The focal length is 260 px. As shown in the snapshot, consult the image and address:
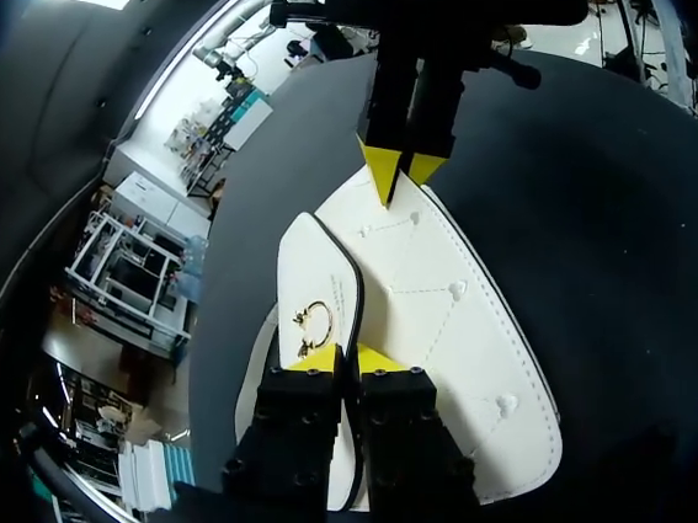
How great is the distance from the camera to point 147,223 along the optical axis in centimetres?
318.3

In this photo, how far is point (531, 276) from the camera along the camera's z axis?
0.407 ft

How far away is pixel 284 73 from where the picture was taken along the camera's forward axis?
3.96 metres

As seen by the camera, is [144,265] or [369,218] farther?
[144,265]

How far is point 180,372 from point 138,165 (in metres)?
3.76

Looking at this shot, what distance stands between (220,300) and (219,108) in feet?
17.15

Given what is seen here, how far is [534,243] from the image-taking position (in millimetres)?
130

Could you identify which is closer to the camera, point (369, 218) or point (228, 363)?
point (369, 218)

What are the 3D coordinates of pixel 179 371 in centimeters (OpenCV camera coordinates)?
(-218.1, 143.2, 262.7)

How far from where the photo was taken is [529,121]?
0.527 ft

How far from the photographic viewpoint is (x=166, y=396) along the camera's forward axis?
2580mm

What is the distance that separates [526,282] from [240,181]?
2.651 feet

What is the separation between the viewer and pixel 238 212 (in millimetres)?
581

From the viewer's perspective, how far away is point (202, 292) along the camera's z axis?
508 millimetres

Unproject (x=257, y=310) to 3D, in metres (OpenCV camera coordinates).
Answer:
(-0.112, 0.061, 0.303)

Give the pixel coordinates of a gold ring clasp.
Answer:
[315, 320]

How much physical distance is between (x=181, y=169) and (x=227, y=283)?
544.0 centimetres

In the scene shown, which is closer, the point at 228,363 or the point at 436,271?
the point at 436,271
